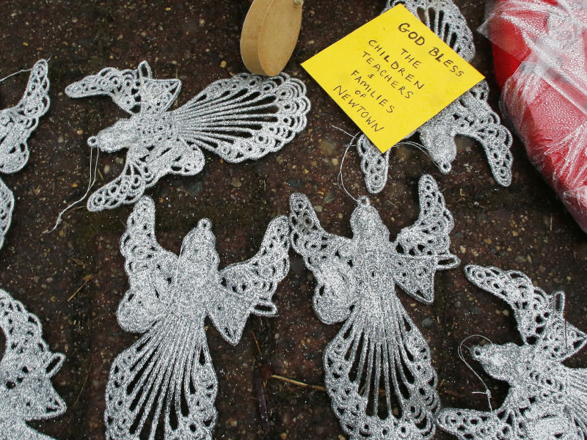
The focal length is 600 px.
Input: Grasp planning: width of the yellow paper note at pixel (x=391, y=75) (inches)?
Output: approx. 3.2 in
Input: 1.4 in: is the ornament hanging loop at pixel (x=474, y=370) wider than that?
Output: nope
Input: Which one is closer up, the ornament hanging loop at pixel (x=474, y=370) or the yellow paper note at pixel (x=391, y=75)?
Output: the ornament hanging loop
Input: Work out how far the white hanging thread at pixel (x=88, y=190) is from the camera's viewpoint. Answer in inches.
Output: approx. 13.2 in
